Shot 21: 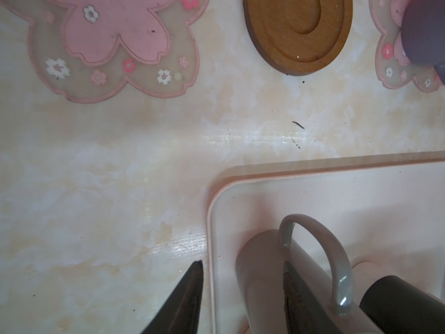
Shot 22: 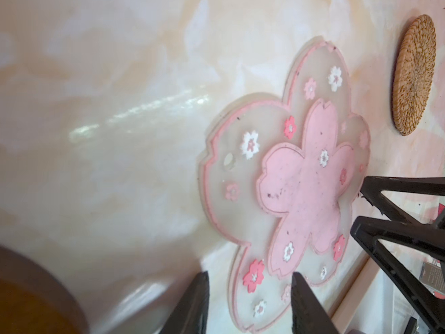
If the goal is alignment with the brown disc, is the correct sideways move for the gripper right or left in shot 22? right
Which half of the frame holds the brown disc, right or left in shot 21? right
